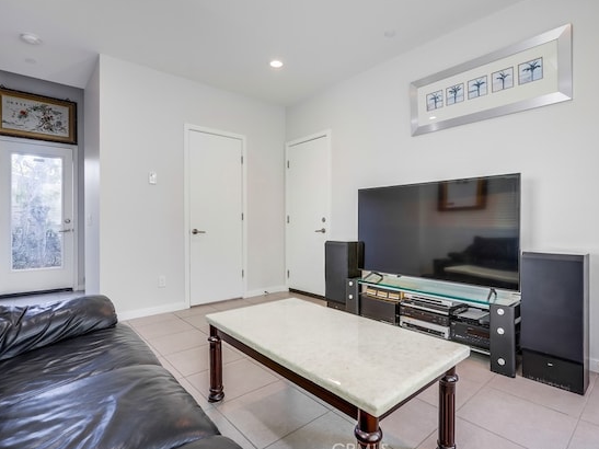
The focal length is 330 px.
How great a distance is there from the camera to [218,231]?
4.01 metres

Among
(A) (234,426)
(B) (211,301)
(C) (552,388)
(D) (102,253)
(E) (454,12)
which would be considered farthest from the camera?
(B) (211,301)

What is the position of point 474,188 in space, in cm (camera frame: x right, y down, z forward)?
(129, -26, 239)

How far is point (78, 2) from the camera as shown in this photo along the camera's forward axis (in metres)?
2.46

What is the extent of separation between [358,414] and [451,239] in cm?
188

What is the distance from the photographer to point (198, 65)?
3414mm

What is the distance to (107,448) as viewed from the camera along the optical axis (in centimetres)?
87

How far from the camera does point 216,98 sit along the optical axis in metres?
3.99

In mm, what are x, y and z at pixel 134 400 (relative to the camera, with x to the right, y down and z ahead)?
(-522, 558, 1079)

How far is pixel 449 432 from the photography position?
1.32 m

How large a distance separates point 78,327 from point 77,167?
362cm

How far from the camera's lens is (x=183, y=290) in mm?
3760

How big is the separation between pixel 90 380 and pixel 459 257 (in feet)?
7.75

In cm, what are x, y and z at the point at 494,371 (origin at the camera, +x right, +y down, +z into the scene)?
(128, 97, 212)

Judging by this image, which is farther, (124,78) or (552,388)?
(124,78)

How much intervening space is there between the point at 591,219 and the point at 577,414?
119 cm

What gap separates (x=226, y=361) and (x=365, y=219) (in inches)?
70.1

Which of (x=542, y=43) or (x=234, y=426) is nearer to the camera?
(x=234, y=426)

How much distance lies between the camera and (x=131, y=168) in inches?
135

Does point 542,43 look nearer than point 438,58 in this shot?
Yes

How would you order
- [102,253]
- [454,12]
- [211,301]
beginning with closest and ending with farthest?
[454,12]
[102,253]
[211,301]

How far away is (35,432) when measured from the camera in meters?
0.97

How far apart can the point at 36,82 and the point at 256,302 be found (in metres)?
3.82
